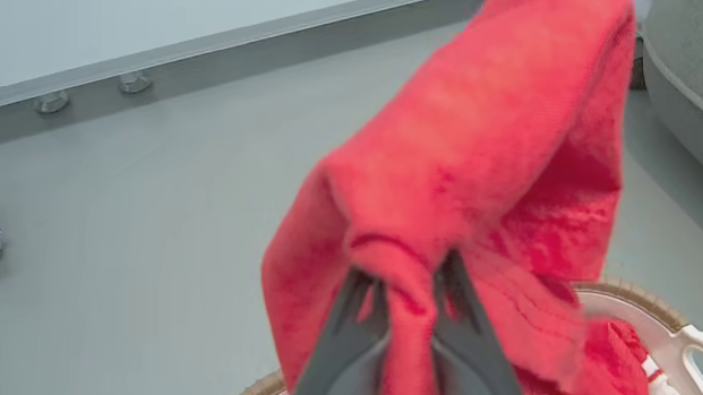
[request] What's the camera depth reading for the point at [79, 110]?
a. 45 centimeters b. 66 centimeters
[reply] b
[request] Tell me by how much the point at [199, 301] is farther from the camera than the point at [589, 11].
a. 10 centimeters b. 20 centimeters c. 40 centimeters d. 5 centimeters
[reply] c
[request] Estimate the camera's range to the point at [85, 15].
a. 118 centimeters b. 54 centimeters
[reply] b
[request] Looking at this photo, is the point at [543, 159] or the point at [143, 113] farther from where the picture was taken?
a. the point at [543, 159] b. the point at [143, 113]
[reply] b
